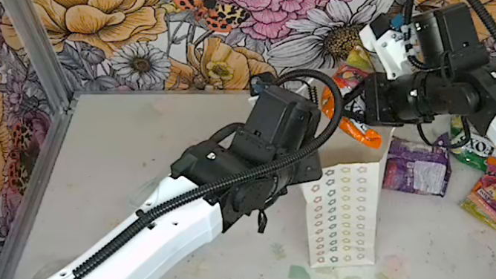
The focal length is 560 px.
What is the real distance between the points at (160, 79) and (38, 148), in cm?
29.3
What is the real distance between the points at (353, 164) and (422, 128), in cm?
11.0
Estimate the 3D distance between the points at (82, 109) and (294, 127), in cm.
78.2
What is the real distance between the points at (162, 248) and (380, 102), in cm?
33.6
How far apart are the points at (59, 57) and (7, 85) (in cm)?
16.0
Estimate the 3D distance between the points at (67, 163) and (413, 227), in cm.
69.2
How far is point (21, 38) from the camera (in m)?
1.113
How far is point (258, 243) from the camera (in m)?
1.000
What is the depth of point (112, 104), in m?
1.235
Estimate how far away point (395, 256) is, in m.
0.989
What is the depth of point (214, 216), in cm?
52.8
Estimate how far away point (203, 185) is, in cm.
53.2
